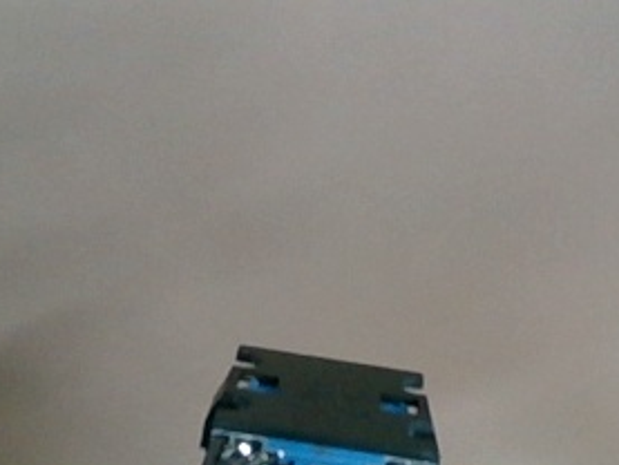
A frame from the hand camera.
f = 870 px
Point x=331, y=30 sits 0.42 meters from the camera.
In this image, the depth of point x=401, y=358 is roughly 0.50 meters.
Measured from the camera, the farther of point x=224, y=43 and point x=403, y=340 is point x=403, y=340.
